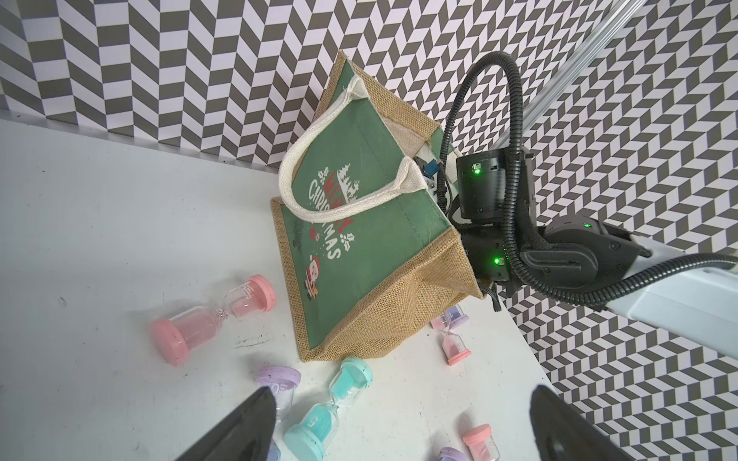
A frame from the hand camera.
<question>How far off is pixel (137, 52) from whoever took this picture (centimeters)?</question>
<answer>29.4 centimeters.</answer>
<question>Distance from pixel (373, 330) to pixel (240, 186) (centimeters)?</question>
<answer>28.9 centimeters.</answer>
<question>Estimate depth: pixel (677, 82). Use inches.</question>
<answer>19.2 inches.</answer>
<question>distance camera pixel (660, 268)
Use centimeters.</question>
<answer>20.3 centimeters.</answer>
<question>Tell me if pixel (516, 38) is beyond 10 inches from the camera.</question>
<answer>Yes.</answer>
